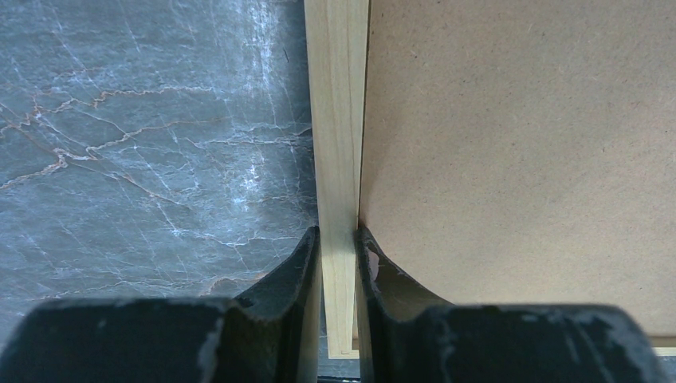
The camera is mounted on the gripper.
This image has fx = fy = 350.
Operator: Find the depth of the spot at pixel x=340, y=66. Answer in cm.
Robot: 9.9
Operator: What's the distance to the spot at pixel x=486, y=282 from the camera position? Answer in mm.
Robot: 185
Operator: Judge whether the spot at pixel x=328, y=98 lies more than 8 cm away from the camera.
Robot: yes
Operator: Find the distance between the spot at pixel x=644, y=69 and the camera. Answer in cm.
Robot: 10.4
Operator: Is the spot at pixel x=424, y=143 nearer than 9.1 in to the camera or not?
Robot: yes
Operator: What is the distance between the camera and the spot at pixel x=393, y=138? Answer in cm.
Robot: 12.1
